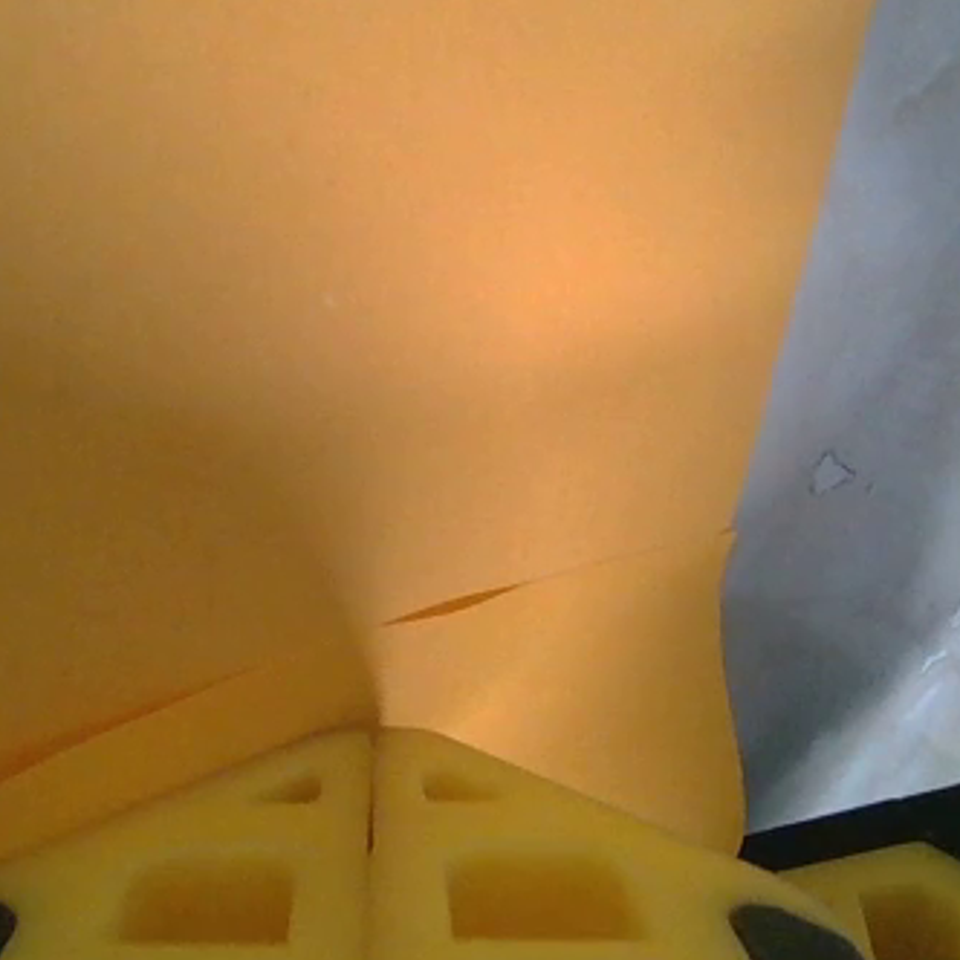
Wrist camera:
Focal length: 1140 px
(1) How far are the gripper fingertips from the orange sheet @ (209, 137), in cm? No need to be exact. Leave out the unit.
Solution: 6
